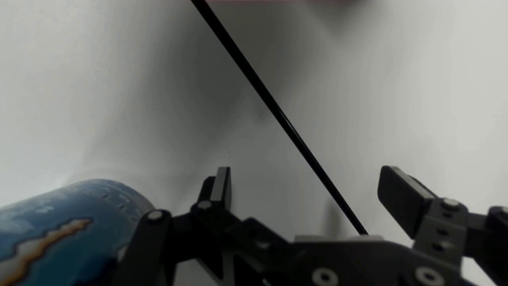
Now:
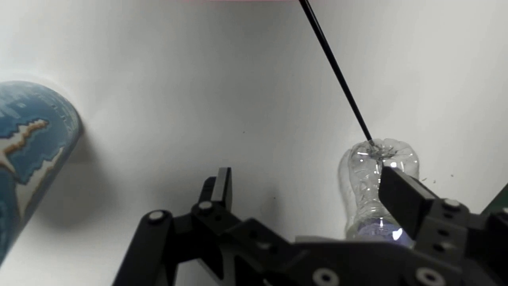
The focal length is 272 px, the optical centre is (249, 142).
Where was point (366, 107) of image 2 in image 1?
[356, 195]
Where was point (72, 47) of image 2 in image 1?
out of view
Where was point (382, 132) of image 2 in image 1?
[390, 232]
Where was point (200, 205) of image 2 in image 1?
on the gripper
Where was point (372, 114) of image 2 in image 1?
[369, 205]
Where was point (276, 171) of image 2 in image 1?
out of view
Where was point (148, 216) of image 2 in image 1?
on the gripper
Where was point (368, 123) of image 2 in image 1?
[365, 219]
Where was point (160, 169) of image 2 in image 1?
out of view
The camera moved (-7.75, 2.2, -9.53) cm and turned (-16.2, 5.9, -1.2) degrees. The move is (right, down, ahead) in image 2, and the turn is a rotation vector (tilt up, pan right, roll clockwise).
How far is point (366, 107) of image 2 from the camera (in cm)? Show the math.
Match in image 1: (356, 195)
Lens distortion: small
With the camera's turn undone = (356, 195) rotated by (16.2, -5.9, 1.2) degrees = (323, 119)
Disparity in x = 323 - 366 = -43 px
Pixels from centre = 323 - 249 = 74 px
Depth = (focal length × move right - pixels from centre × move ahead) / disparity = (272 × (-7.75) - 74 × (-9.53)) / (-43) = (-2108 - (-705.22)) / (-43) = -1402.78 / (-43) = 32.6 cm
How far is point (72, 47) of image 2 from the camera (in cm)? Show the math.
Match in image 1: out of view, so can't triangulate
Depth by eye ≈ 20.1 cm
